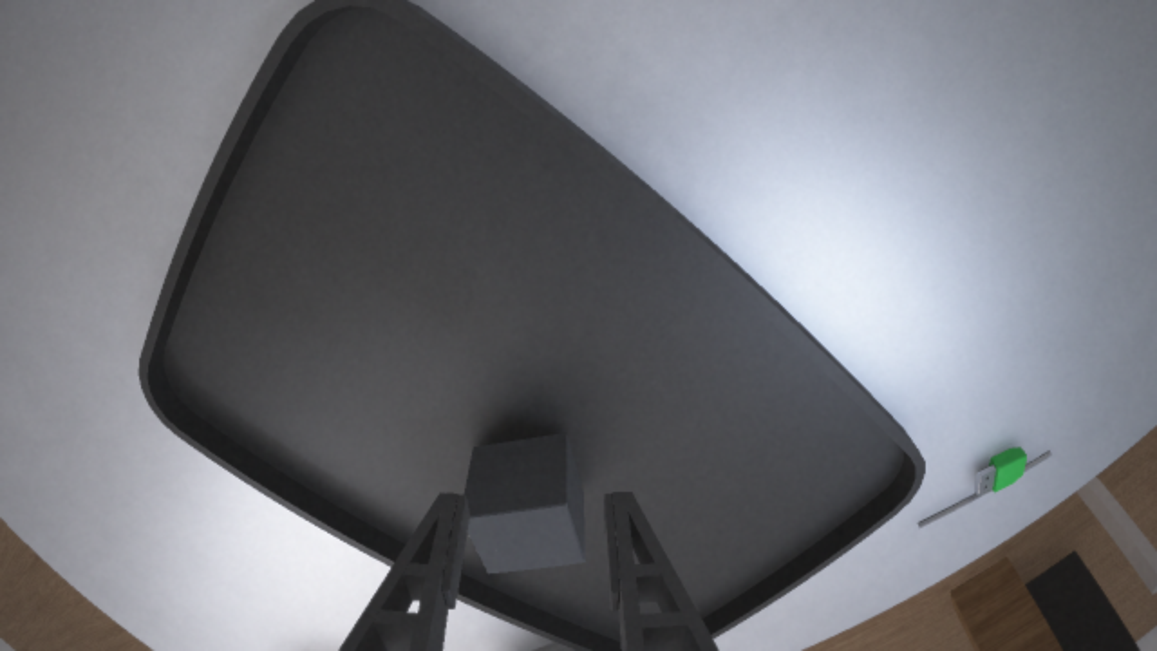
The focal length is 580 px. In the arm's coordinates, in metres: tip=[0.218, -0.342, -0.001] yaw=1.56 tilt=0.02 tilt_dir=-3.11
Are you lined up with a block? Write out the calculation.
Block: at (526, 505)
Going straight down, the gripper lands at: (542, 383)
Offset right in the picture ≈ -0.005 m
Offset up in the picture ≈ -0.021 m
Picture right, in the arm's axes = (cos(yaw), sin(yaw)) = (cos(1.56), sin(1.56)) = (0.011, 1.000)
Picture up, in the arm's axes = (-sin(yaw), cos(yaw)) = (-1.000, 0.011)
Move = offset right × picture right + offset up × picture up = -0.005 × (0.011, 1.000) + (-0.021) × (-1.000, 0.011) = (0.021, -0.005) m
New position = tip + move = (0.218, -0.342) + (0.021, -0.005) = (0.239, -0.347) m
Length of the move = √(0.021² + (-0.005)²) = 0.022 m
Lined up (within 0.02 m)? 0.022 ≥ 0.02, so no
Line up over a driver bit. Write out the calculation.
Driver bit: at (973, 496)
Going straight down, the gripper lands at: (542, 383)
Offset right in the picture ≈ 0.198 m
Offset up in the picture ≈ -0.076 m
Picture right, in the arm's axes = (cos(yaw), sin(yaw)) = (cos(1.56), sin(1.56)) = (0.011, 1.000)
Picture up, in the arm's axes = (-sin(yaw), cos(yaw)) = (-1.000, 0.011)
Move = offset right × picture right + offset up × picture up = 0.198 × (0.011, 1.000) + (-0.076) × (-1.000, 0.011) = (0.078, 0.197) m
New position = tip + move = (0.218, -0.342) + (0.078, 0.197) = (0.296, -0.145) m
Length of the move = √(0.078² + 0.197²) = 0.212 m
Lined up before the move (within 0.02 m)? 0.212 ≥ 0.02, so no
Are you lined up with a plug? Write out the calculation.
Plug: at (1000, 471)
Going straight down, the gripper lands at: (542, 383)
Offset right in the picture ≈ 0.200 m
Offset up in the picture ≈ -0.054 m
Picture right, in the arm's axes = (cos(yaw), sin(yaw)) = (cos(1.56), sin(1.56)) = (0.011, 1.000)
Picture up, in the arm's axes = (-sin(yaw), cos(yaw)) = (-1.000, 0.011)
Move = offset right × picture right + offset up × picture up = 0.200 × (0.011, 1.000) + (-0.054) × (-1.000, 0.011) = (0.056, 0.199) m
New position = tip + move = (0.218, -0.342) + (0.056, 0.199) = (0.274, -0.143) m
Length of the move = √(0.056² + 0.199²) = 0.207 m
Lined up (within 0.02 m)? 0.207 ≥ 0.02, so no
